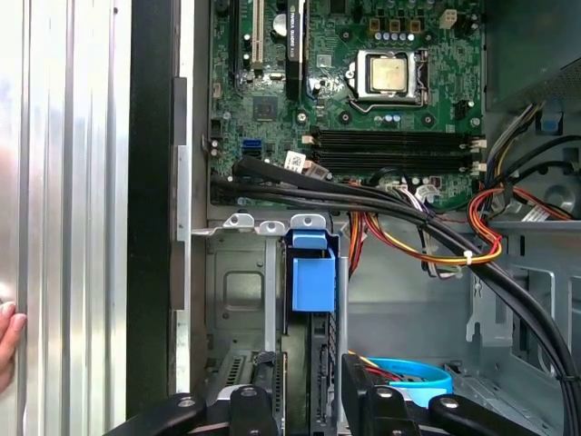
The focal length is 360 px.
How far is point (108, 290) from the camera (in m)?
0.332
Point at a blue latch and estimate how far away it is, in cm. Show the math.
Pixel: (313, 274)
Endpoints: (314, 231), (314, 311)
Size in pixels = 311 - 231 = 80 px
Real size ≈ 3.8 cm
Distance from the camera = focal length × real size / size in pixels = 360 × 3.8 / 80 = 17.1 cm
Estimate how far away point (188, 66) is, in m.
0.167
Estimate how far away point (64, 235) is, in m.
0.331
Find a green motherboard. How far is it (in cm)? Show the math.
Pixel: (255, 113)
Endpoints: (211, 88), (481, 88)
Size in pixels = 481 - 211 = 270 px
Real size ≈ 24.4 cm
Distance from the camera = focal length × real size / size in pixels = 360 × 24.4 / 270 = 32.5 cm
